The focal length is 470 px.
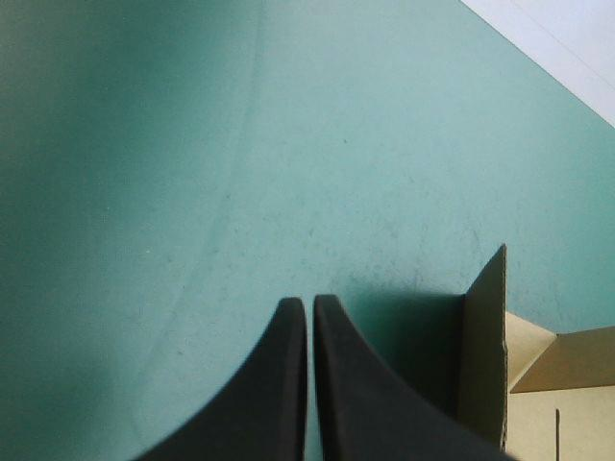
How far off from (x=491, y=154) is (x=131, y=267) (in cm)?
35.5

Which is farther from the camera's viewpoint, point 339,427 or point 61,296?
point 61,296

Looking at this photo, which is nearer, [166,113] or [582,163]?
[166,113]

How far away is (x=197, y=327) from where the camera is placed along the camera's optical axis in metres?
0.26

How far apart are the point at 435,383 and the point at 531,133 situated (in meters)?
0.31

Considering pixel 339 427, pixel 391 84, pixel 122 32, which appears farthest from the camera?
pixel 391 84

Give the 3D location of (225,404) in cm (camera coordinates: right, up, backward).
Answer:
(-1.2, -3.0, -7.3)

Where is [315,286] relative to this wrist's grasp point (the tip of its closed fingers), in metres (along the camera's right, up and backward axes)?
(0.006, -0.021, -0.191)

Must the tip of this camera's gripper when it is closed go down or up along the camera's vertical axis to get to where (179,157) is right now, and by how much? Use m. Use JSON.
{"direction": "up", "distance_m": 0.061}

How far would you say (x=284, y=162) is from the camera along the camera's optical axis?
33.0 cm

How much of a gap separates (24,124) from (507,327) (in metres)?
0.37

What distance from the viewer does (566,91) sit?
0.59 meters

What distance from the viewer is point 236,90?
328mm

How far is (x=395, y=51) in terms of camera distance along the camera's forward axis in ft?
1.43

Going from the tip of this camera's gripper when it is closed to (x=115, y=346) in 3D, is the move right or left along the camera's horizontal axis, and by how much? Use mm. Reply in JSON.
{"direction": "left", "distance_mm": 95}

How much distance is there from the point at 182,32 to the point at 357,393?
29.9 centimetres

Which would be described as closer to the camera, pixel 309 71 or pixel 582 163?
pixel 309 71

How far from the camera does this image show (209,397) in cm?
25.5

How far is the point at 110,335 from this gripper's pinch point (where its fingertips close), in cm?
15.8

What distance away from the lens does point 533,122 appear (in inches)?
20.62

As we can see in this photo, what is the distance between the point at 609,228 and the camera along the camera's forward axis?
0.53 metres

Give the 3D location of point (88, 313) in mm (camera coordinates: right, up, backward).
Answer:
(-106, -53, -237)

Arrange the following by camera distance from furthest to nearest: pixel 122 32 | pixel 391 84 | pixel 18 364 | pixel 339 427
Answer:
pixel 391 84
pixel 122 32
pixel 18 364
pixel 339 427

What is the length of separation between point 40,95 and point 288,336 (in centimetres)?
23.2

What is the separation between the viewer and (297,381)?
8.3 cm

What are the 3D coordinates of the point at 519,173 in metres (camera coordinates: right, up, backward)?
(0.215, 0.034, -0.478)

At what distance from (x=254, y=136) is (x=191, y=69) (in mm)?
59
